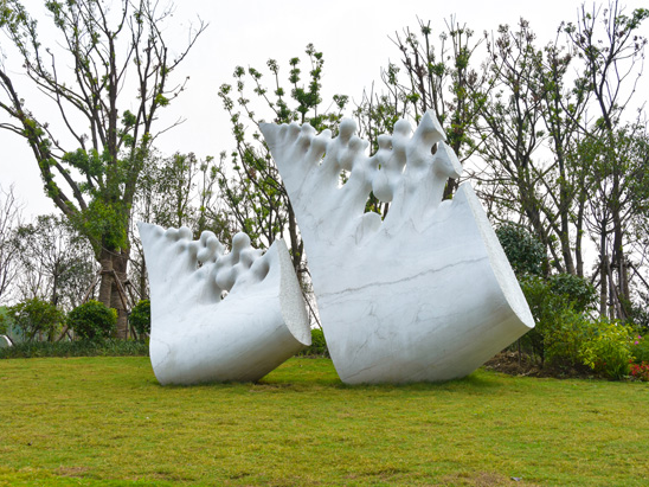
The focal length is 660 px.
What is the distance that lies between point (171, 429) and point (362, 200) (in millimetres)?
3772

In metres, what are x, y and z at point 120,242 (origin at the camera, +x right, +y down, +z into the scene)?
(-5.40, -0.03, 17.51)

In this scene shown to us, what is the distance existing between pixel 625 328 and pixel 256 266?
19.1ft

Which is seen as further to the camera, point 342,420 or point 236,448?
point 342,420

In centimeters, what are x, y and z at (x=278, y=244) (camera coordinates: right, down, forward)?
(-56, 1, 809)

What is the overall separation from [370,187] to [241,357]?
2515mm

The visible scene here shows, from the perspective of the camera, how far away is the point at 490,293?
6.51m

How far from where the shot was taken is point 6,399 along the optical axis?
22.7 feet

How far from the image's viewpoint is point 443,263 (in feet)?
22.5

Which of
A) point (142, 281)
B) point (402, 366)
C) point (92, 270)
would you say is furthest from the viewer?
point (92, 270)

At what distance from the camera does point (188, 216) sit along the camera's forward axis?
21.5 metres

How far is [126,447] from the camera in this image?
177 inches

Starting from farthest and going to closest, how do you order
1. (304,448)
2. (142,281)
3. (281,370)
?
(142,281) → (281,370) → (304,448)

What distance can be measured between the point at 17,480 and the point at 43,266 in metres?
24.7

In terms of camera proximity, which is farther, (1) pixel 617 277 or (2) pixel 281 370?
(1) pixel 617 277

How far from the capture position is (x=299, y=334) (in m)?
7.62

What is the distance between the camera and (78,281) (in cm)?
2821

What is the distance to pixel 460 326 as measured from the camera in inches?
266

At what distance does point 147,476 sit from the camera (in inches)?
147

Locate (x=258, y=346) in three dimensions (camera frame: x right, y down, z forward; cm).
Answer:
(-76, 119, 764)

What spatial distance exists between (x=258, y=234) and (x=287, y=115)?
3627 mm

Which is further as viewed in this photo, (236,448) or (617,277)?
(617,277)

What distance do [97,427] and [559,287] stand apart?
9.62 metres
